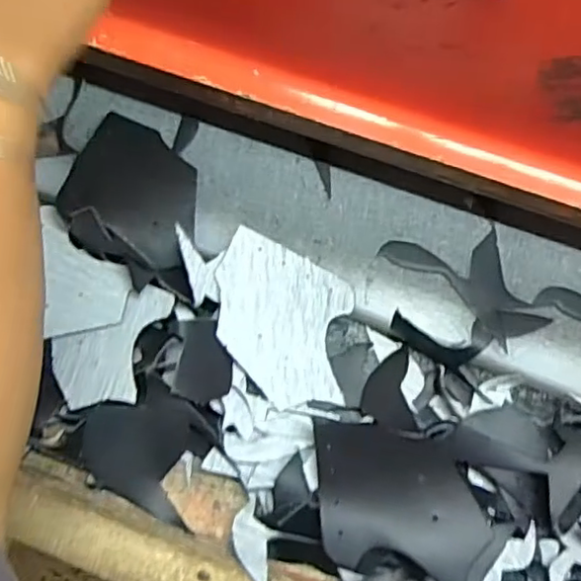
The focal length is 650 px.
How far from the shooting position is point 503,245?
0.487 meters

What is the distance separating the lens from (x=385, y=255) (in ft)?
1.601

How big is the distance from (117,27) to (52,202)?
133 mm

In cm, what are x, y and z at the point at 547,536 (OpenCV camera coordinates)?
(17.9, 17.1, 44.4)

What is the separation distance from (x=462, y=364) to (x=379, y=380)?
2.42 inches

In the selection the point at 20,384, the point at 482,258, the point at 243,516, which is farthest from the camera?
the point at 482,258

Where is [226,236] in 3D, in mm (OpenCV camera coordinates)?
(-48, -40, 488)

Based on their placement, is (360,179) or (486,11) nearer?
(486,11)

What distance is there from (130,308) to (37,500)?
0.150 meters

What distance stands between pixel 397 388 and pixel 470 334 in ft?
0.216

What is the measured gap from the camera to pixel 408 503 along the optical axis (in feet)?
1.345

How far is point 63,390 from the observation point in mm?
451

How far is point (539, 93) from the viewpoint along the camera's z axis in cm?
38.5

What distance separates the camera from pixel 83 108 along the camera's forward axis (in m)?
0.517

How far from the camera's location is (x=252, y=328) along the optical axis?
479 mm

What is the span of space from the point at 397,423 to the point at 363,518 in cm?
8.1

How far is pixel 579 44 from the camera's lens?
346mm

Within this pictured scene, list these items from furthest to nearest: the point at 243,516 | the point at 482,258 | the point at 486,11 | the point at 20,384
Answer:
the point at 482,258 → the point at 243,516 → the point at 486,11 → the point at 20,384

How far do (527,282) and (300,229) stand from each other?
17.1 cm

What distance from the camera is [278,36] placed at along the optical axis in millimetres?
448

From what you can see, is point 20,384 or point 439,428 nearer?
point 20,384

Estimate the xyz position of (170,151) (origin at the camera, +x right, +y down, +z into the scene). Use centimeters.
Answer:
(-9.4, -10.8, 51.1)

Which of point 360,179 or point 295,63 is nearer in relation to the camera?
point 295,63
